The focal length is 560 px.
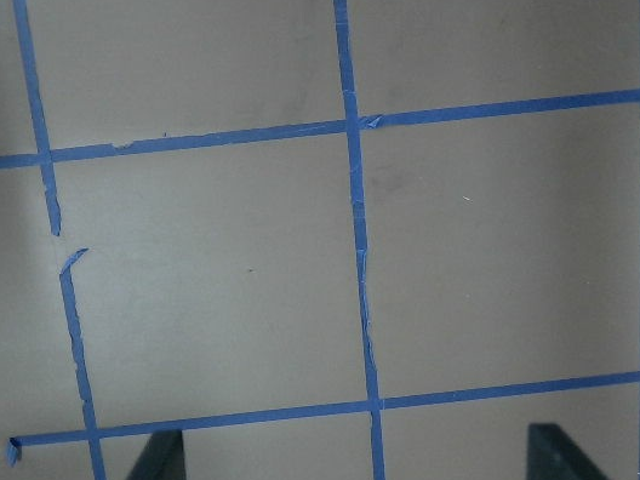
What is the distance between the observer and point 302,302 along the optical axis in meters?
0.47

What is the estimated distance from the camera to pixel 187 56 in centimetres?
43.1

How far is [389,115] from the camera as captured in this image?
1.460 ft

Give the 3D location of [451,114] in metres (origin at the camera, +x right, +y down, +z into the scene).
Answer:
(0.104, -0.099, 0.447)

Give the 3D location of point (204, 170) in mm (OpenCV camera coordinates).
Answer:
(-92, -55, 447)

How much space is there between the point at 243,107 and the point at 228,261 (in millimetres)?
124

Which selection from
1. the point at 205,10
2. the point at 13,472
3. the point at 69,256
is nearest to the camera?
the point at 205,10

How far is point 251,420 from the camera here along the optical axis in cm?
48.6

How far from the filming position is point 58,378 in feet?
1.55

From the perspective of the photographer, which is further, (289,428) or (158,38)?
(289,428)

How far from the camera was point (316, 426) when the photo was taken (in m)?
0.49

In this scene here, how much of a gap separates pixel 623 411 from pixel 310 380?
275mm

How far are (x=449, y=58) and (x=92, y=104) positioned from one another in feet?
0.92

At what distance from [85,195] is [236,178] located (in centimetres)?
12.2

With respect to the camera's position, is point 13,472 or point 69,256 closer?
point 69,256

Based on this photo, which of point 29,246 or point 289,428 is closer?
point 29,246

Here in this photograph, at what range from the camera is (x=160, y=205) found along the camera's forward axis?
0.45 meters

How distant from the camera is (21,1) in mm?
419

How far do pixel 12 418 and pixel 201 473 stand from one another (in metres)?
0.17

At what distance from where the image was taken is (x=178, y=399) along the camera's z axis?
0.48m

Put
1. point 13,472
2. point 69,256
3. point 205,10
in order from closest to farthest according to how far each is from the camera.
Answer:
point 205,10 < point 69,256 < point 13,472

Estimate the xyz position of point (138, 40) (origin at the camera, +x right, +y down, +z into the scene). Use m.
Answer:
(-0.139, -0.153, 0.428)

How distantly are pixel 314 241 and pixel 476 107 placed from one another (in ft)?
0.55
